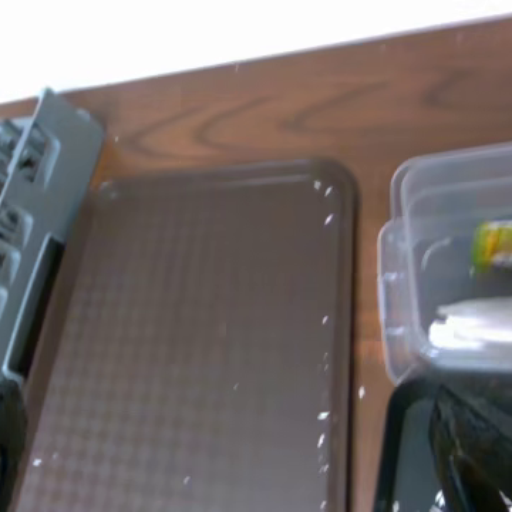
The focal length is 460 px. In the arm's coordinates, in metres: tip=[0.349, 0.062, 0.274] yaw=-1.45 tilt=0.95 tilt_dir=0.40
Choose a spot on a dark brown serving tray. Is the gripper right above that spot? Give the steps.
Dark brown serving tray: pixel (189, 414)
Spot straight below the gripper: (367, 470)
Offset right in the image ≈ -0.138 m
Offset up in the image ≈ 0.044 m
Image right, in the arm's axes = (cos(yaw), sin(yaw)) = (cos(-1.45), sin(-1.45)) = (0.121, -0.993)
Image up, in the arm's axes = (-sin(yaw), cos(yaw)) = (0.993, 0.121)
Move = offset right × image right + offset up × image up = -0.138 × (0.121, -0.993) + 0.044 × (0.993, 0.121) = (0.027, 0.142) m
Target = tip + move = (0.349, 0.062) + (0.027, 0.142) = (0.376, 0.204) m
Distance to move = √(0.027² + 0.142²) = 0.145 m
Lined up (within 0.02 m)? 0.145 ≥ 0.02, so no
